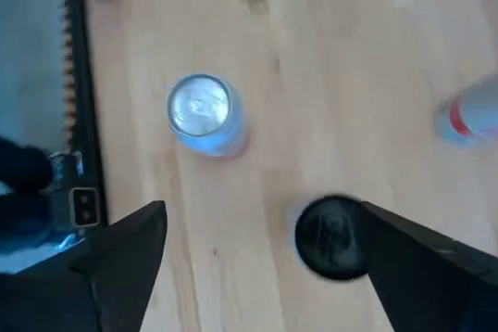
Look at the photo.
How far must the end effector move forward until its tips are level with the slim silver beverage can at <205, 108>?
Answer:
146 mm
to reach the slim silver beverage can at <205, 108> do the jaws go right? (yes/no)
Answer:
no
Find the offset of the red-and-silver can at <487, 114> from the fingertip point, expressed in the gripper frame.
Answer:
right: 207 mm, up: 7 mm and forward: 161 mm
